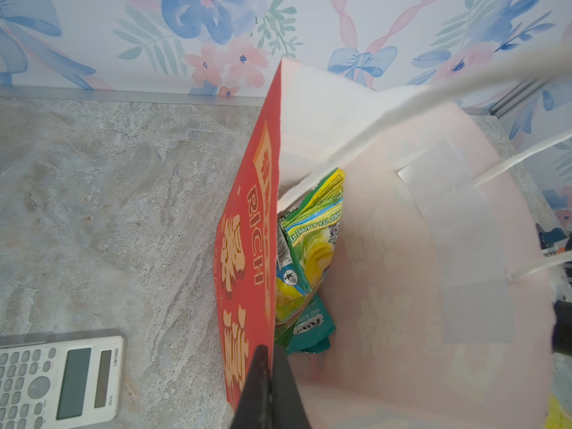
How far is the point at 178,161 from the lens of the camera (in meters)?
0.381

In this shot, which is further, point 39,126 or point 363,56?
point 363,56

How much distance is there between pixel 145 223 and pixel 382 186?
30.9 cm

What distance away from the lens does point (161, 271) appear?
1.032 ft

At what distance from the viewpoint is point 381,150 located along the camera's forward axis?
0.193 m

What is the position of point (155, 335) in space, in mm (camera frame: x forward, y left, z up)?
(286, 163, -140)

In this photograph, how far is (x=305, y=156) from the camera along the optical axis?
7.17 inches

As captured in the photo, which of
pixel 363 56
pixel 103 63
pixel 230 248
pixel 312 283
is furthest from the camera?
pixel 363 56

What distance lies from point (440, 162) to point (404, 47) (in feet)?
1.417

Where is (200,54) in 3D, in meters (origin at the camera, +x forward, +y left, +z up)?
(0.403, 0.146, 0.251)

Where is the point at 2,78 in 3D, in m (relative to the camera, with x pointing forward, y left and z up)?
(0.355, 0.444, 0.199)

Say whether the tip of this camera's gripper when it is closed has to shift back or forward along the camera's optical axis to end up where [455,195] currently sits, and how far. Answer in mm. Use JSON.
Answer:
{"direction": "forward", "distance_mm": 89}

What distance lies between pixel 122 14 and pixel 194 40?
3.80 inches

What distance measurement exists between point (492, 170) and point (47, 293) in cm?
44.9

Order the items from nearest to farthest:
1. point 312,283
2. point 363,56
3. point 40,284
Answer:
point 312,283, point 40,284, point 363,56

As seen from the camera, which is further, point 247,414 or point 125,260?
point 125,260

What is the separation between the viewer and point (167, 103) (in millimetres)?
422

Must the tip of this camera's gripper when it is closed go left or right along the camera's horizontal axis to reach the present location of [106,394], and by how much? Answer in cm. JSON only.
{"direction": "left", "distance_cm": 18.7}

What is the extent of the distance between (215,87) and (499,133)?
0.739m

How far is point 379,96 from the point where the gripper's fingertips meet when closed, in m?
0.147

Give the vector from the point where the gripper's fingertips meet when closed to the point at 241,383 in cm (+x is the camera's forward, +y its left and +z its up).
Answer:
(3.4, 1.8, -3.2)

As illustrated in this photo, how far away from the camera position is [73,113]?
360 mm

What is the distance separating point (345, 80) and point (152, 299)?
0.314m

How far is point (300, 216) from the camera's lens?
0.685ft

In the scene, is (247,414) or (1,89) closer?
(247,414)

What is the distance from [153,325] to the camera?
0.949ft

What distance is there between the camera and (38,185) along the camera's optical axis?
31.0cm
